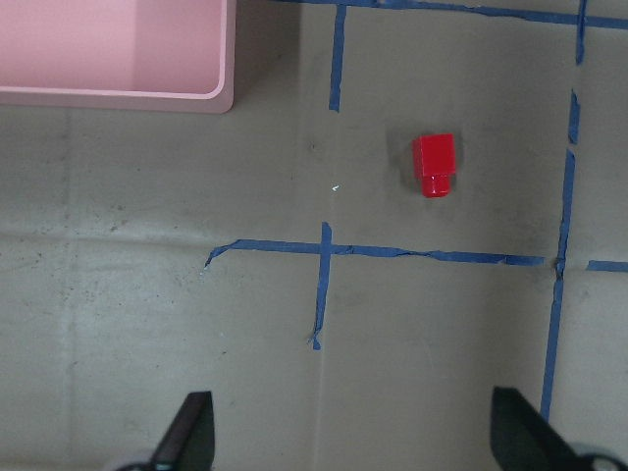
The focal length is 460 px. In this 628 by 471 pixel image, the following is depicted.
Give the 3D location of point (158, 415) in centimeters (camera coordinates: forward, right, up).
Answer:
(45.8, -15.8, -18.1)

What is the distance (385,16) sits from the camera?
43.7 centimetres

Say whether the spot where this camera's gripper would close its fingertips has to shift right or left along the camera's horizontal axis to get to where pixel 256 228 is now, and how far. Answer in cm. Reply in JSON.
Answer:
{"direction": "left", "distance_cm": 7.0}

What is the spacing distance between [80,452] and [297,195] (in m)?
0.339

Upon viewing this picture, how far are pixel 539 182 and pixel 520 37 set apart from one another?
14.1 centimetres

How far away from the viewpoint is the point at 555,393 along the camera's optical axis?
1.539 feet

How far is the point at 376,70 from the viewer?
440mm

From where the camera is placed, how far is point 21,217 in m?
0.439

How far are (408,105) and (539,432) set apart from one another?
37.3cm

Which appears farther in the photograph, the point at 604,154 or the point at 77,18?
the point at 604,154

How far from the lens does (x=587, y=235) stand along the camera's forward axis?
18.05 inches

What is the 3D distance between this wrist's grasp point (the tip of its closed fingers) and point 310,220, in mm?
298

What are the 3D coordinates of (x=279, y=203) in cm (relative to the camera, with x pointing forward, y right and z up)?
(44.6, -3.6, 3.1)

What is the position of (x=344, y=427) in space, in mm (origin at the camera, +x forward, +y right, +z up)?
(465, 29, -195)

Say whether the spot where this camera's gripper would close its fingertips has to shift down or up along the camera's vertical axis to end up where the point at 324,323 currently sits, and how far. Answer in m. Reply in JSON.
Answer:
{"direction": "down", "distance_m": 0.030}

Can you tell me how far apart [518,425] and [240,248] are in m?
0.351

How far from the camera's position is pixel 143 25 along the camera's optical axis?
0.428m

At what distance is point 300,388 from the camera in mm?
460

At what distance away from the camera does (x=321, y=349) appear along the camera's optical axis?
18.03 inches

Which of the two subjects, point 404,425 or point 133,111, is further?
point 404,425

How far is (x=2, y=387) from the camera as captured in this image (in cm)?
45.1

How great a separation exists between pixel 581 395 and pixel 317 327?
0.930 ft

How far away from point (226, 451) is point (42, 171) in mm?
330

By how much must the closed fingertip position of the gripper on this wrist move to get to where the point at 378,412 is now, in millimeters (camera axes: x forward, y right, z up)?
(304, 52, -123)
